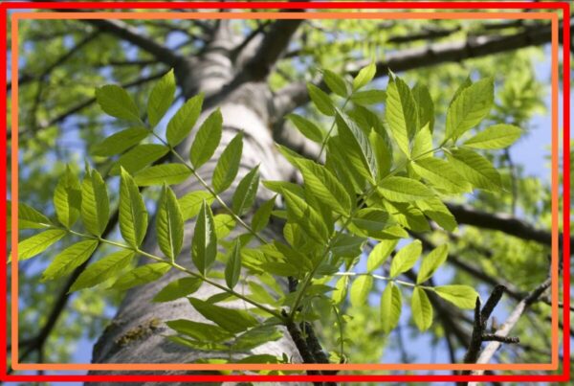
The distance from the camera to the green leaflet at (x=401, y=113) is 31.6 in.
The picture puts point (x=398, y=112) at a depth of 31.6 in.
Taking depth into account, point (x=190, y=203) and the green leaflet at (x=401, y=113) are 10.1 in apart.
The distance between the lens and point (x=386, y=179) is 31.2 in.
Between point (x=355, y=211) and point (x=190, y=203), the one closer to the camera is point (x=355, y=211).
